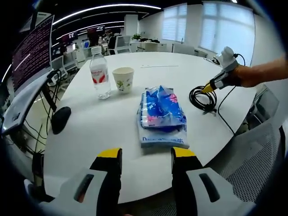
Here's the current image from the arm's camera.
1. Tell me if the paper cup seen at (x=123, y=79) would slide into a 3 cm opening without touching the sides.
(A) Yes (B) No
B
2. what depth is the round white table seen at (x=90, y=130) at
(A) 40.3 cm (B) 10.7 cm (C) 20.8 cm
C
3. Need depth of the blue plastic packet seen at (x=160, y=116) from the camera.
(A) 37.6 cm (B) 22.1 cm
B
